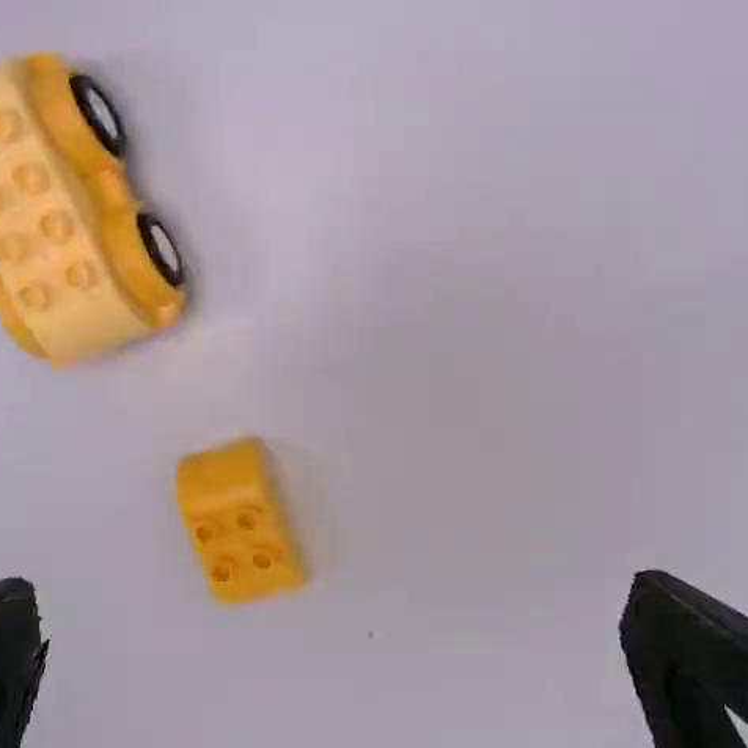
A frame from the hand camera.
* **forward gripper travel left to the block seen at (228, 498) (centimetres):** 10.9
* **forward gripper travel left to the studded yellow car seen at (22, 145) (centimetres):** 12.4
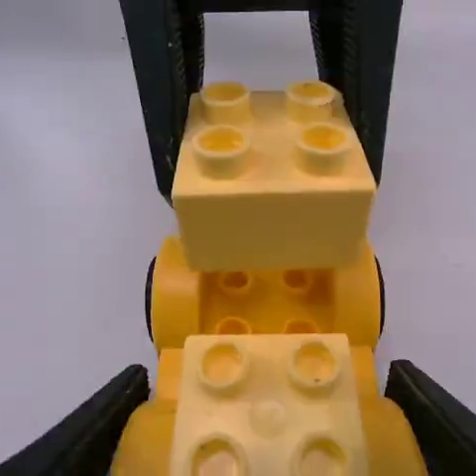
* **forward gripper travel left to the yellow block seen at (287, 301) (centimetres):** 0.9
